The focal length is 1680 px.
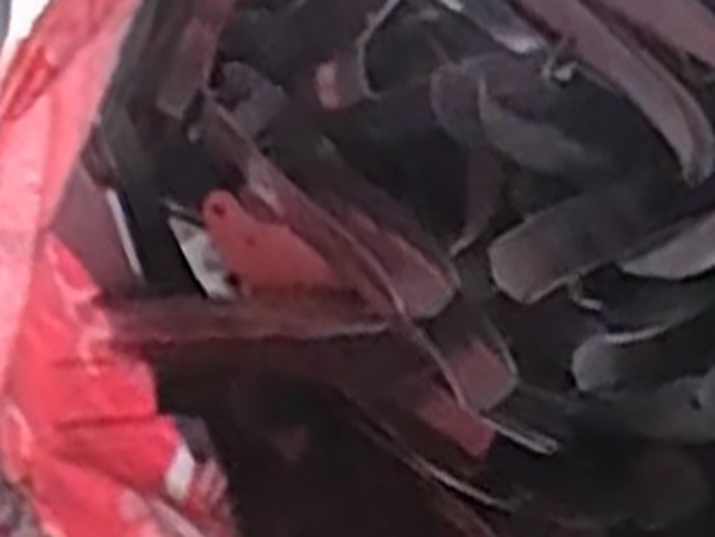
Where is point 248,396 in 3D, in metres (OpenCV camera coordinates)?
(-0.031, 0.037, 0.486)

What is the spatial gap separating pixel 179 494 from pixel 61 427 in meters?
0.061

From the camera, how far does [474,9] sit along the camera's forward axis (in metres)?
0.472

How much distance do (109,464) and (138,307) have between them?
48 millimetres

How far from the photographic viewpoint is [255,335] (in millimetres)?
488

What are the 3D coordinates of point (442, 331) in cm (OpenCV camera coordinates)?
(2.2, 1.6, 42.9)

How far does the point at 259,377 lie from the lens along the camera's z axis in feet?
1.587

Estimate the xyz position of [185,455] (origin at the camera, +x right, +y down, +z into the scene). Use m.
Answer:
(-0.055, 0.059, 0.533)

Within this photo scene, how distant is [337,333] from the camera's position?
479 millimetres

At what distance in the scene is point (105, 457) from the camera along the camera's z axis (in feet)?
1.657

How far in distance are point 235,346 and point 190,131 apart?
9.5cm

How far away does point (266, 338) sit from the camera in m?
0.486

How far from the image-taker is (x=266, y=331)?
0.488 metres

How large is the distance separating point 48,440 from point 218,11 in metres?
0.146

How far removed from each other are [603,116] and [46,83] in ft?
0.563

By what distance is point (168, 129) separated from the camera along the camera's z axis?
56.3 centimetres

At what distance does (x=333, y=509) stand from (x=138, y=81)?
15.9 centimetres

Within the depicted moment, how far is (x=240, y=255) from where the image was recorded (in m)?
0.523
